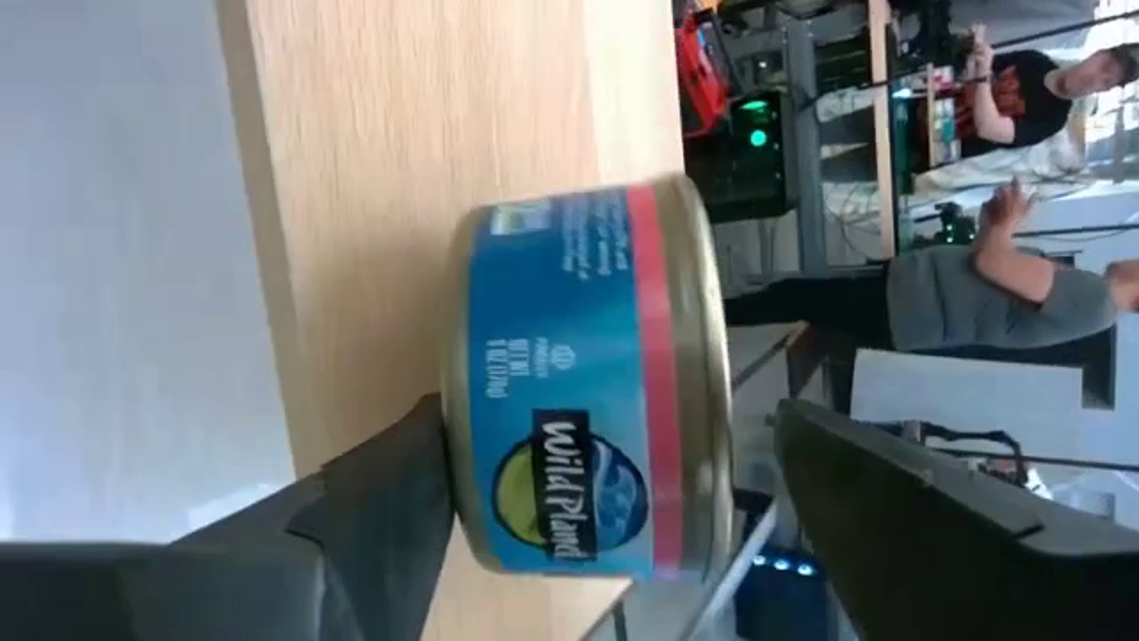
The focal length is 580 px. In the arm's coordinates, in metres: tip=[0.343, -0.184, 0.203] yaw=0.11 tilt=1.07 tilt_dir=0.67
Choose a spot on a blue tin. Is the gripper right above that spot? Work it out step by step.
Blue tin: pixel (588, 373)
Spot straight below the gripper: (158, 406)
Error right in the picture ≈ -0.022 m (measured in the arm's xy plane; from this camera angle, the point appears right of the landing spot)
Error up in the picture ≈ 0.008 m
Picture right, in the arm's axes = (cos(yaw), sin(yaw)) = (cos(0.11), sin(0.11)) = (0.994, 0.110)
Picture up, in the arm's axes = (-sin(yaw), cos(yaw)) = (-0.110, 0.994)
Move = error right · picture right + error up · picture up = -0.022 · (0.994, 0.110) + 0.008 · (-0.110, 0.994) = (-0.023, 0.006) m
New position = tip + move = (0.343, -0.184) + (-0.023, 0.006) = (0.320, -0.178) m
Distance to move = √((-0.023)² + 0.006²) = 0.024 m
Lined up (within 0.02 m)? 0.024 ≥ 0.02, so no
